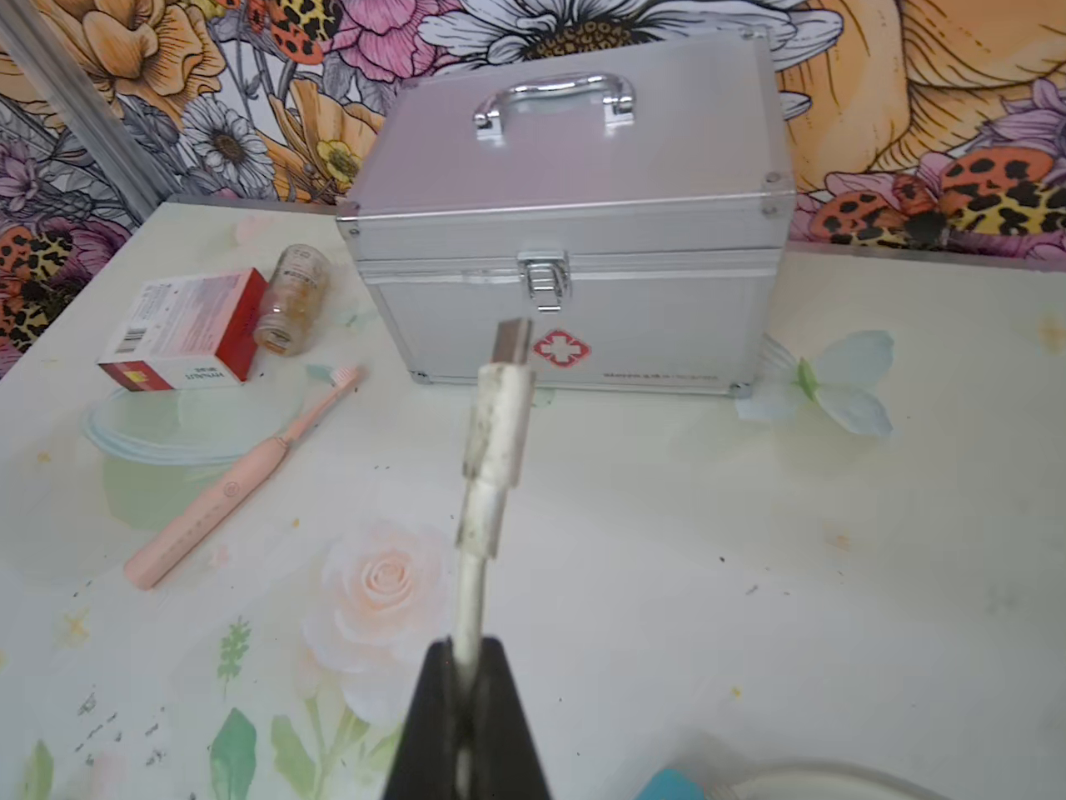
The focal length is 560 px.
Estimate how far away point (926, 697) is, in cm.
27.3
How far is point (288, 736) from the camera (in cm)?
33.5
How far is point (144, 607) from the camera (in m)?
0.412
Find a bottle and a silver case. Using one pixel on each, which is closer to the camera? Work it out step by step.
Bottle: at (291, 307), depth: about 51.0 cm
Silver case: at (646, 206), depth: about 28.8 cm
Compare the depths: 28.8 < 51.0
Answer: silver case
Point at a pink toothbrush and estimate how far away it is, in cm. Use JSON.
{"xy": [252, 470], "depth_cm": 44.0}
